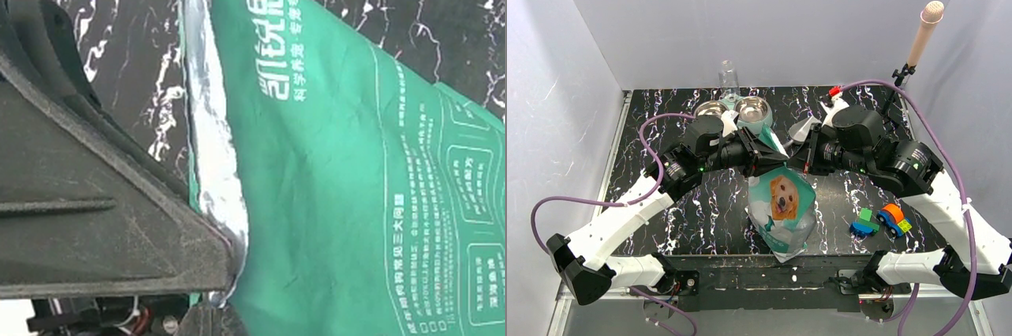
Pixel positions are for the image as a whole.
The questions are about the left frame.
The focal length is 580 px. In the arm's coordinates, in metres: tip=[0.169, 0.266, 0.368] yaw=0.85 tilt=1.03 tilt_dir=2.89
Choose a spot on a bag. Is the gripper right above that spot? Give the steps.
Bag: at (379, 207)
Spot straight below the gripper: (247, 313)
Gap right in the image ≈ 0.018 m
Gap up in the image ≈ 0.032 m
Image right, in the arm's axes = (cos(yaw), sin(yaw)) = (cos(0.85), sin(0.85)) = (0.660, 0.751)
Image up, in the arm's axes = (-sin(yaw), cos(yaw)) = (-0.751, 0.660)
Move = gap right * image right + gap up * image up = 0.018 * (0.660, 0.751) + 0.032 * (-0.751, 0.660) = (-0.012, 0.035) m
Target = tip + move = (0.169, 0.266) + (-0.012, 0.035) = (0.157, 0.301) m
Distance to move = sqrt((-0.012)^2 + 0.035^2) = 0.037 m
Lined up (within 0.02 m)? 0.037 >= 0.02, so no
